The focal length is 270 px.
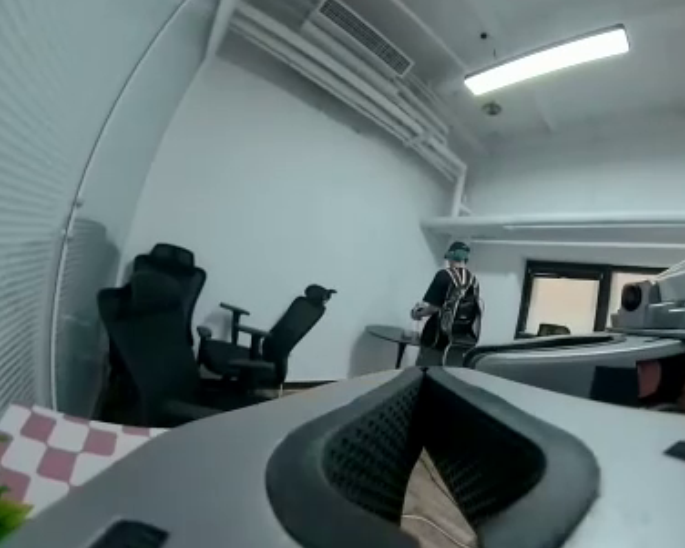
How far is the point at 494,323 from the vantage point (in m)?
2.809

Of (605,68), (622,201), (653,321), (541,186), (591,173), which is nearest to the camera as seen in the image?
(653,321)

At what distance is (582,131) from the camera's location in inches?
74.12

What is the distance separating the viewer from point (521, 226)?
217.3cm

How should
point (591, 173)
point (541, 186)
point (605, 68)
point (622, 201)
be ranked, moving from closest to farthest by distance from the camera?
point (605, 68) < point (622, 201) < point (591, 173) < point (541, 186)

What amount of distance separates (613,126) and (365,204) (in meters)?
2.783

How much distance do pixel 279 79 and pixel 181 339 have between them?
2.186 m

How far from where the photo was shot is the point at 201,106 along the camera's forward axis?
186.9 centimetres

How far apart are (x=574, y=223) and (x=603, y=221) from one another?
0.829 ft

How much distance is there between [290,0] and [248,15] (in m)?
0.479

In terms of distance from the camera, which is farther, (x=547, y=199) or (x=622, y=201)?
(x=547, y=199)

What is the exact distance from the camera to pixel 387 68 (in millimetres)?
1816

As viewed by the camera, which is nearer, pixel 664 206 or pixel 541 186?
pixel 664 206

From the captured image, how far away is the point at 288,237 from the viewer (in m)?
2.434

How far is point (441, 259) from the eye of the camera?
351.3 cm

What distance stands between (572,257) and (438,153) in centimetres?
191.1

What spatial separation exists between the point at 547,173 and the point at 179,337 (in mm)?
3370

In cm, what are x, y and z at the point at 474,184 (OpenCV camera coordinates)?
(162.0, -110.8, 299.2)

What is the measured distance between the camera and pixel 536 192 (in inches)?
90.77

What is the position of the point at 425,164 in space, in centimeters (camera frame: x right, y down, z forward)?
(100.3, -137.4, 312.2)

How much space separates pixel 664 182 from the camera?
123.0 centimetres

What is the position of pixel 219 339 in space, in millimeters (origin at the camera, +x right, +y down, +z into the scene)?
(-1001, 537, 2250)

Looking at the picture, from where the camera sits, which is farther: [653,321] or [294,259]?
[294,259]
